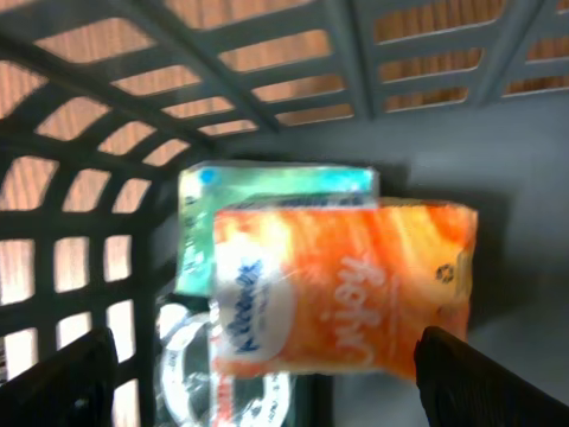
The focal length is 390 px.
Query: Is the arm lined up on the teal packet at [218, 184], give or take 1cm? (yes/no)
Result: no
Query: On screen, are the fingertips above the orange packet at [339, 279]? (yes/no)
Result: no
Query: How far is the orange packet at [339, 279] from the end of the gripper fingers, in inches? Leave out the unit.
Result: 1.2
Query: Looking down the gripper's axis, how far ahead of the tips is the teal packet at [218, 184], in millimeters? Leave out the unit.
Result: 65
